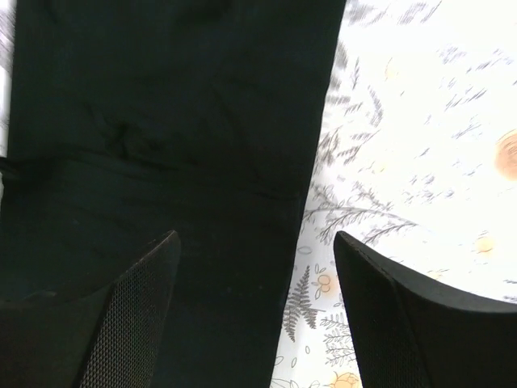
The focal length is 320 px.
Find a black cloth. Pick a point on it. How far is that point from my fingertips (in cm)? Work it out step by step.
Where the fingertips would meet: at (255, 238), depth ≈ 14.9 cm
Black cloth: at (166, 115), depth ≈ 23.3 cm
Ahead = object depth - fingertip depth = 23.3 - 14.9 = 8.4 cm
Right of the fingertips ≈ -6.7 cm
Down from the fingertips ≈ -8.0 cm
Total distance = sqrt(ahead^2 + right^2 + down^2) = sqrt(8.4^2 + (-6.7)^2 + (-8.0)^2) = 13.4 cm
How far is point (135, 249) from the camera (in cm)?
24.4
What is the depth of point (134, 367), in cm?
9.7
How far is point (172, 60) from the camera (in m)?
0.229
